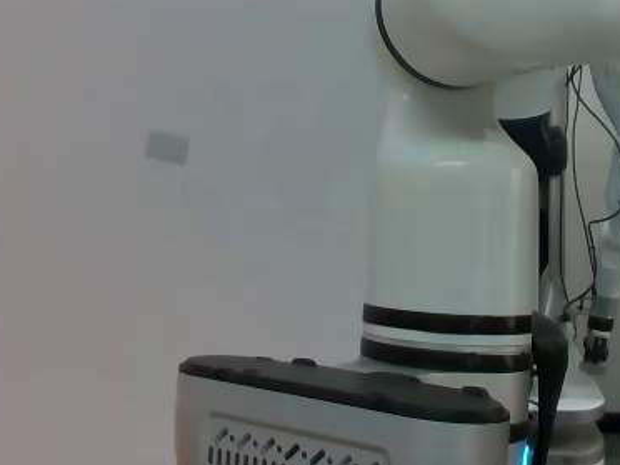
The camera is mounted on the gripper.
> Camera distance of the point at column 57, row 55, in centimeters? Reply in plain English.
The point at column 57, row 55 appears at a camera distance of 72.9 cm.
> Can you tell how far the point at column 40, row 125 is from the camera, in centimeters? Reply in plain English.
The distance between the lens and the point at column 40, row 125 is 74.0 cm.
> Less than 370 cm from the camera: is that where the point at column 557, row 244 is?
yes
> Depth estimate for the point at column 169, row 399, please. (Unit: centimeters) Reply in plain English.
The camera sees the point at column 169, row 399 at a depth of 77.0 cm.
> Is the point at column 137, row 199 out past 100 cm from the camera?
no
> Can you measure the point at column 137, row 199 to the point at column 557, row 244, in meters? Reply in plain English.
The real-world distance between the point at column 137, row 199 and the point at column 557, row 244 is approximately 1.979 m.
